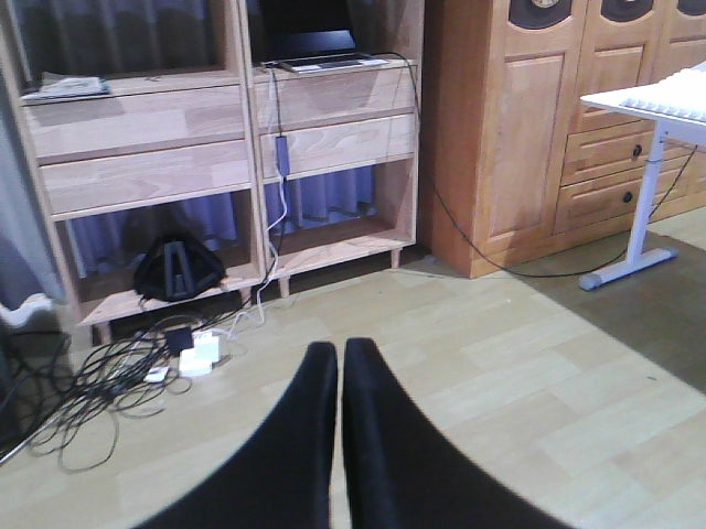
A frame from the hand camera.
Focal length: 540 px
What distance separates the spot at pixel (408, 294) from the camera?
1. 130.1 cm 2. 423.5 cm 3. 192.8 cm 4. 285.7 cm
3. 192.8 cm
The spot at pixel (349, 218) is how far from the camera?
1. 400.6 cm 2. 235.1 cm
2. 235.1 cm
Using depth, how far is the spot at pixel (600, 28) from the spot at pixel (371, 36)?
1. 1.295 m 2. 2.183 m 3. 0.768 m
3. 0.768 m
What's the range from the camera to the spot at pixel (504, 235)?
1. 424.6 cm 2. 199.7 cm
2. 199.7 cm
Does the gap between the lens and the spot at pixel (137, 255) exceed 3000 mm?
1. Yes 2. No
2. No
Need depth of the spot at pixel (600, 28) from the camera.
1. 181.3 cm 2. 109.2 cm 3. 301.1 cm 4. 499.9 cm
1. 181.3 cm
